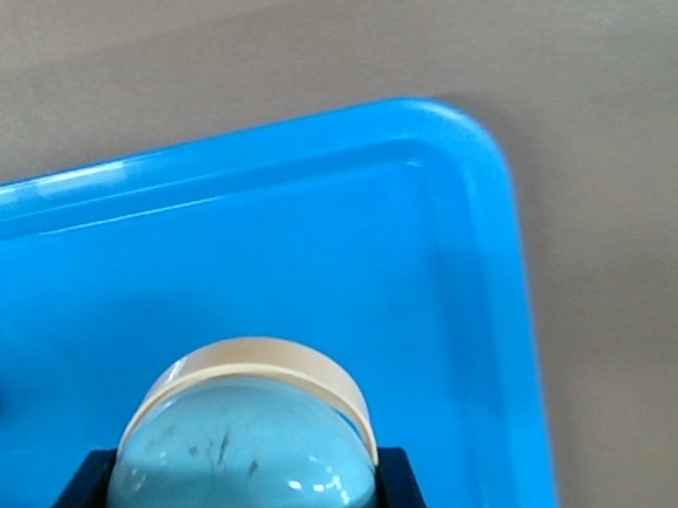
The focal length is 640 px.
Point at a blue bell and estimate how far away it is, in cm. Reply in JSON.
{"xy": [241, 498], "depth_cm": 11.8}
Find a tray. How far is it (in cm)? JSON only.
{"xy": [447, 340], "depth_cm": 25.8}
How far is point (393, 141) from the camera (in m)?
0.217
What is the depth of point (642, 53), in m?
0.228
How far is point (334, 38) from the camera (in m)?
0.240
